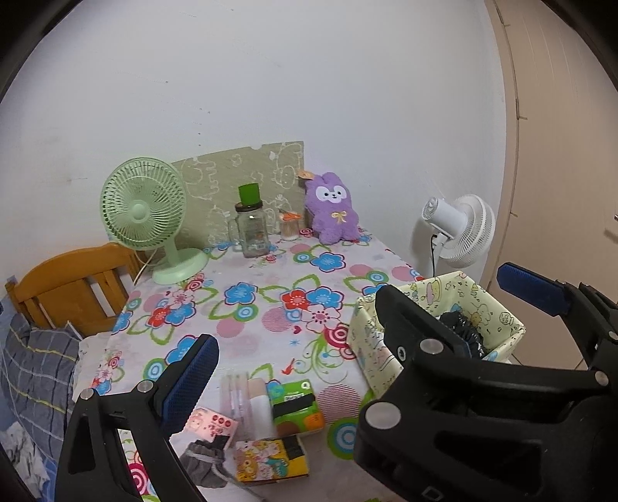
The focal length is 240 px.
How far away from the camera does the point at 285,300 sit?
1.490ft

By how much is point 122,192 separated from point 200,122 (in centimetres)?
30.8

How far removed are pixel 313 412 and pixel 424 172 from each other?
34.88 inches

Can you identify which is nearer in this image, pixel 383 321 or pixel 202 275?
pixel 383 321

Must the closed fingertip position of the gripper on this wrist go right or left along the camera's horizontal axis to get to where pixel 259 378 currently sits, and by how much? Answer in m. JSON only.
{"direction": "left", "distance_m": 0.070}

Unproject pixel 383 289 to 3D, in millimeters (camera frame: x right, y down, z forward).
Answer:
(31, 8, 99)

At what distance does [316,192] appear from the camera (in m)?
0.646

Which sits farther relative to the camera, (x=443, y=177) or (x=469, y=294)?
(x=443, y=177)

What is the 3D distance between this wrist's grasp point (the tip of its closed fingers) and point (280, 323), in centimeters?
28.2

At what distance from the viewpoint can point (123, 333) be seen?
1.232ft

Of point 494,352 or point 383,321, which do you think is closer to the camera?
point 383,321

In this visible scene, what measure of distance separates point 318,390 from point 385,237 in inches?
28.23

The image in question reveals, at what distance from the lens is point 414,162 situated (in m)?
0.759

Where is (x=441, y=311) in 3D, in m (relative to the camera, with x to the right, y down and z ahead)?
(0.213, 0.069, 0.345)

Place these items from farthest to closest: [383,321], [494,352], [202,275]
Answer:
[202,275] → [494,352] → [383,321]

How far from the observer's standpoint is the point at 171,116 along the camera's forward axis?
475 mm

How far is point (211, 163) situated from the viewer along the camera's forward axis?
58.6 cm

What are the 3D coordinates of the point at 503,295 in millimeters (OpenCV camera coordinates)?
(1084, 145, 1016)

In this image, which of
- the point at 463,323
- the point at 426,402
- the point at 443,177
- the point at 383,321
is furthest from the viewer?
the point at 443,177

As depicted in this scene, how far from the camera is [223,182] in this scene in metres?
0.625

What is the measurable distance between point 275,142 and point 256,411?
652 millimetres

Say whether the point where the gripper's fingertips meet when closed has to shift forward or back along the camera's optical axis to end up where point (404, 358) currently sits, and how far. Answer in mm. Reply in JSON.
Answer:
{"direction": "back", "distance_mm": 61}

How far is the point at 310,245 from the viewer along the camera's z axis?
2.145 feet

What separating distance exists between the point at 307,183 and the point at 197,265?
387 mm

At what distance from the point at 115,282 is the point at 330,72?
0.972 metres

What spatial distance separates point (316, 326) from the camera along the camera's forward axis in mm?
391

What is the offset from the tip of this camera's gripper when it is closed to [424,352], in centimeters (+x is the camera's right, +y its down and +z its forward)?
(3.1, -1.2, -7.4)
